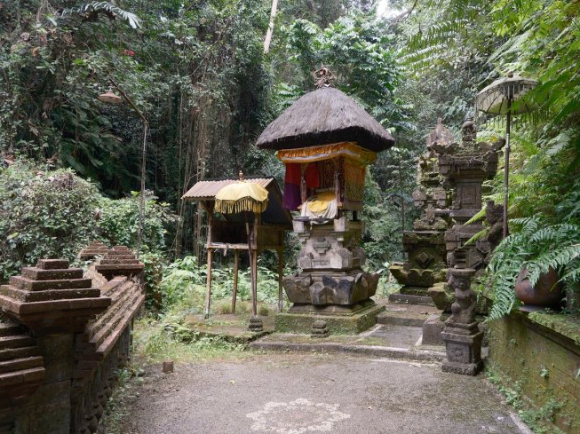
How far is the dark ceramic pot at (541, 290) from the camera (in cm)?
338.7
